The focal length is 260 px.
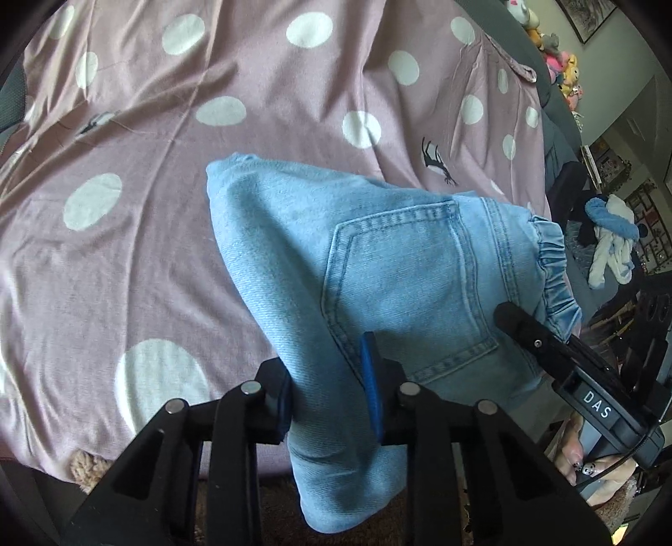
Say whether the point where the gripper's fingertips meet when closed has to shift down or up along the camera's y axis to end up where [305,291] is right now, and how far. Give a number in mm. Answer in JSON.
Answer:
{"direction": "up", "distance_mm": 26}

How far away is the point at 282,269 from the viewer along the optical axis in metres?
0.124

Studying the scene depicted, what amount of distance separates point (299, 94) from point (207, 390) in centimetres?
36.2

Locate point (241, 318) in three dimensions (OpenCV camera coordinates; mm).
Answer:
(-64, 29, 164)

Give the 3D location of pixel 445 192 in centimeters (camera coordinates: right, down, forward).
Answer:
(17.6, -13.2, 37.9)

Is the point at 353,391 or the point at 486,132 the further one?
the point at 486,132

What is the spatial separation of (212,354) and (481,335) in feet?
0.568

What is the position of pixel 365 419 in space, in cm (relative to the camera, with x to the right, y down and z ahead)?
(1.4, 7.1, 11.1)

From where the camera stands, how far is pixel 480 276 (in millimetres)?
153

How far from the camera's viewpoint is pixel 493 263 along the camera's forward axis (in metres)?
0.151

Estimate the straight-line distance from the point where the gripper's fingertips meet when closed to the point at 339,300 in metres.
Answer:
0.022

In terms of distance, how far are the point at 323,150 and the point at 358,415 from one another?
287mm

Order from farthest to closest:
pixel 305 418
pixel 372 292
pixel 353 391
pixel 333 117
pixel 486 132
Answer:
pixel 486 132
pixel 333 117
pixel 372 292
pixel 353 391
pixel 305 418

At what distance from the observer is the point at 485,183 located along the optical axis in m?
0.463

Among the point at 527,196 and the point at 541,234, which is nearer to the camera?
the point at 541,234

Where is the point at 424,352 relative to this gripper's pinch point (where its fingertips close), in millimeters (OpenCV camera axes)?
(51, 11, 9)

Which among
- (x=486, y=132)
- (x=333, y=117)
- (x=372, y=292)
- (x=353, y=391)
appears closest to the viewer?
(x=353, y=391)

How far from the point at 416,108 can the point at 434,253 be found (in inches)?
14.11

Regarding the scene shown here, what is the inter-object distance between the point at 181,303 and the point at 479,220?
0.689 feet

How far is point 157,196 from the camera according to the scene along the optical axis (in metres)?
0.177

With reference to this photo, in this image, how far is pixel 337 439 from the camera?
97 millimetres

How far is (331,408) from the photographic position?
10.5 centimetres

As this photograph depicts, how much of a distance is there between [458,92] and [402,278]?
479mm

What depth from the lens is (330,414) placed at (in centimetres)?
10.3

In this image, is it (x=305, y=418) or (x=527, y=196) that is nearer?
(x=305, y=418)

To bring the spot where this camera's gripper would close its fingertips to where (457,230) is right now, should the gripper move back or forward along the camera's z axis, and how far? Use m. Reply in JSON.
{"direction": "forward", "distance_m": 0.026}

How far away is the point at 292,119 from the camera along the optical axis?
29.7cm
